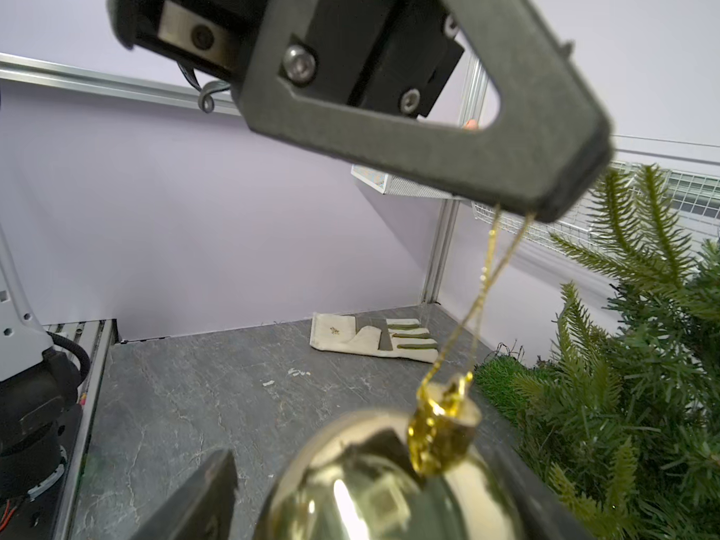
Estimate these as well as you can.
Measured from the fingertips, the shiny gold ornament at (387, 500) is 29mm away.
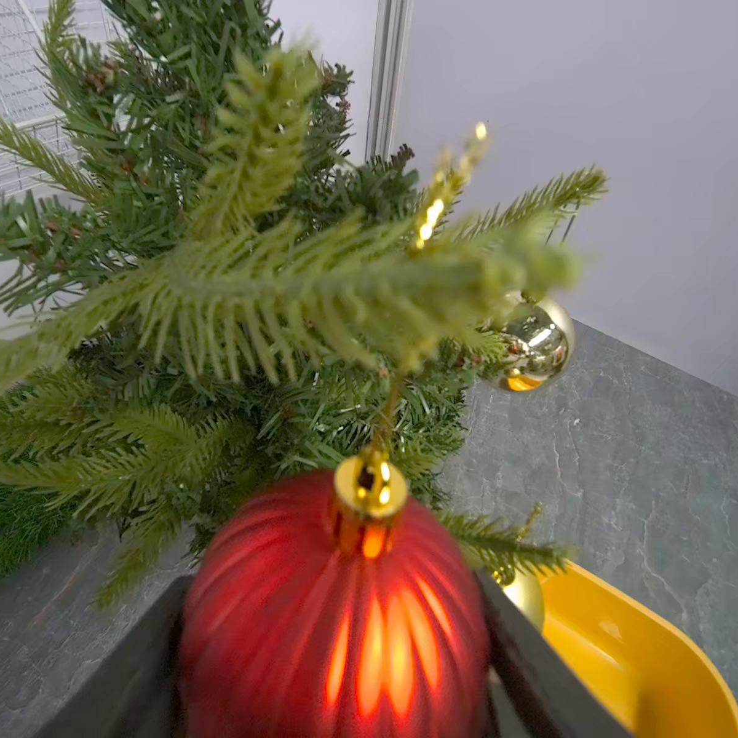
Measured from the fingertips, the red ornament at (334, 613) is 36mm away.
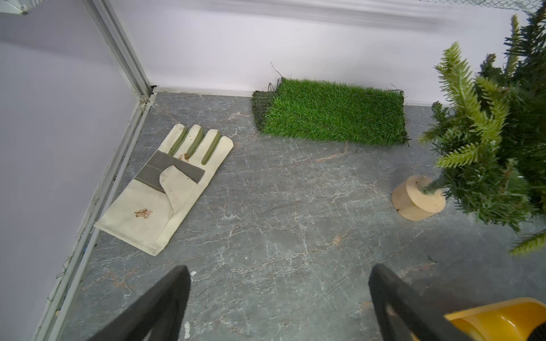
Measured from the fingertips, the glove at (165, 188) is 343mm away.
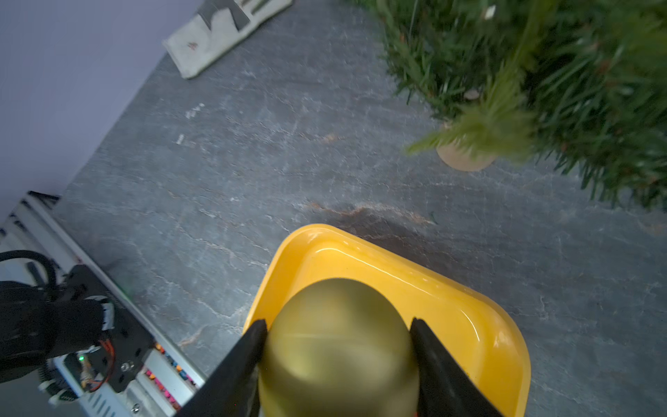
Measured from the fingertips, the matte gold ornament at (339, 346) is 26mm away.
